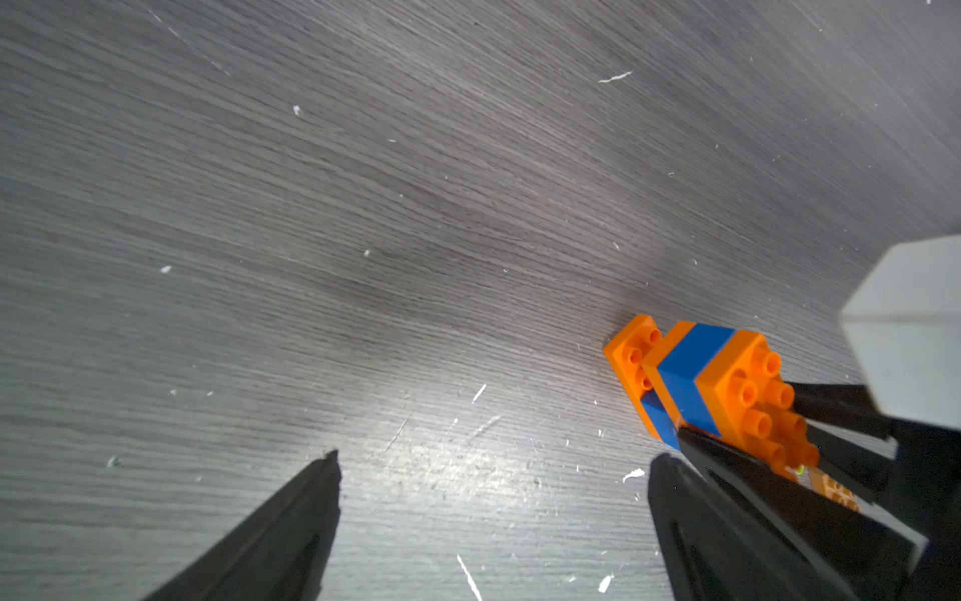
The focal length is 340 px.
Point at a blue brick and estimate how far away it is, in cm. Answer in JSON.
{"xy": [682, 366], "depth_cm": 14.3}
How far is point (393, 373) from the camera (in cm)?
14.9
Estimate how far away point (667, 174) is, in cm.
19.9
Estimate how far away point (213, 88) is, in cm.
12.3
